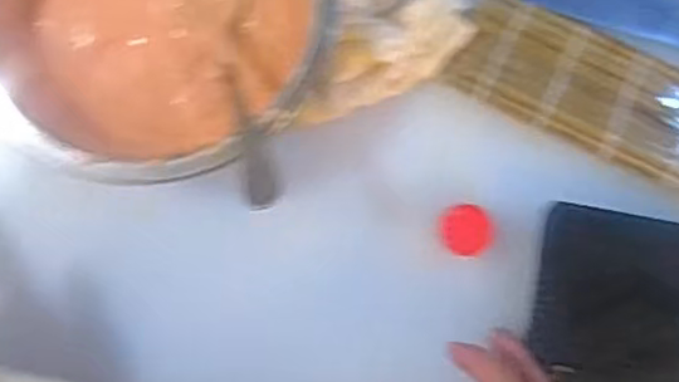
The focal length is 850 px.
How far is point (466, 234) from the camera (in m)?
0.578
